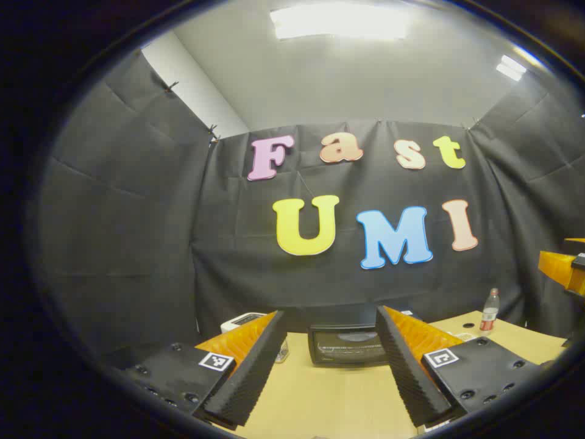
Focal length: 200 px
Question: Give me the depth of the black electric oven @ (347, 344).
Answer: About 47.3 cm

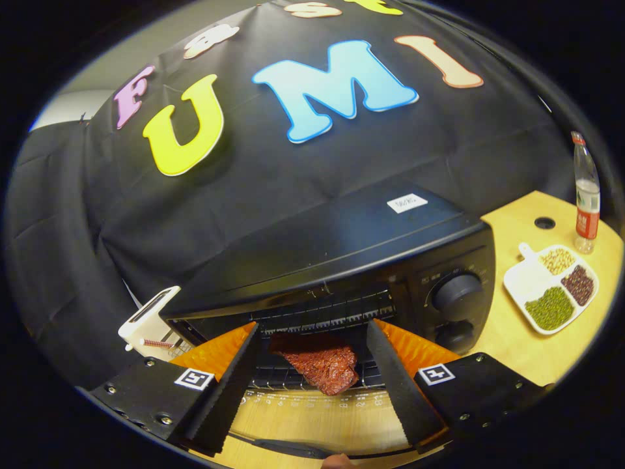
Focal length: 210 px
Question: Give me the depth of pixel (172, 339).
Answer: About 28.2 cm

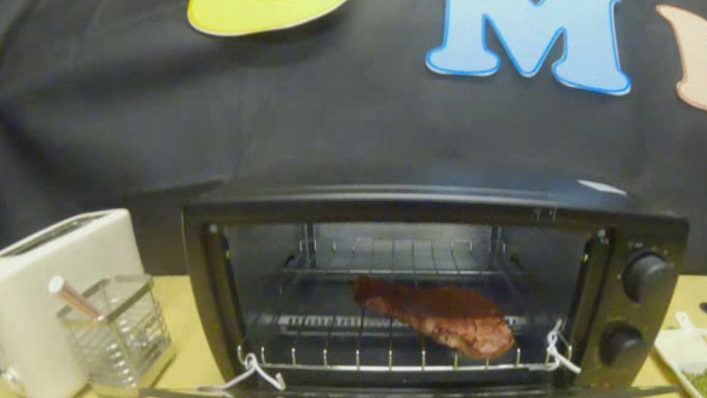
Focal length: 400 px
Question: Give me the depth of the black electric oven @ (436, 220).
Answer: About 22.5 cm

